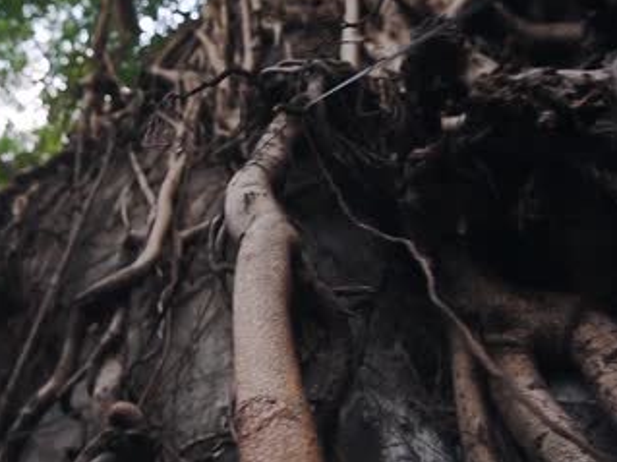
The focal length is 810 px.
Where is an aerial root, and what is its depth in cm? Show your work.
Pixel: (151, 238)
Endpoints: (86, 302), (184, 138)
Size in pixels = √((184 - 86)² + (302 - 138)²) = 191 px
Real size ≈ 65.0 cm
Distance = focal length · real size / size in pixels = 810 · 65.0 / 191 = 275.7 cm
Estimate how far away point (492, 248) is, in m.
2.232
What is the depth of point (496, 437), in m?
1.974
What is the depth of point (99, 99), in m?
4.216
